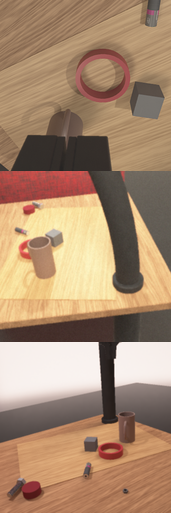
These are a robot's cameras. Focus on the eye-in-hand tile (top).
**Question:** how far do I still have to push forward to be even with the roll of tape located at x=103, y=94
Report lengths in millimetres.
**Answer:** About 327 millimetres, forward only.

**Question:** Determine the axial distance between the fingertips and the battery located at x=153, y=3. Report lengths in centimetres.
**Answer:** 32.6 centimetres.

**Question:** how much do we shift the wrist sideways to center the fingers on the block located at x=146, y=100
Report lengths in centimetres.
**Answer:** Looks like 8.5 centimetres to the right.

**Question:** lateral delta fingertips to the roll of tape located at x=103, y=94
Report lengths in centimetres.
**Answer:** 1.4 centimetres to the right, approximately.

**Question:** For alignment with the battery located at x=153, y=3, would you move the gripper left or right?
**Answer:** The answer is right.

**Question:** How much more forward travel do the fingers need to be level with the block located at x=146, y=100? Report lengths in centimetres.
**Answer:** That'd be 29.5 centimetres.

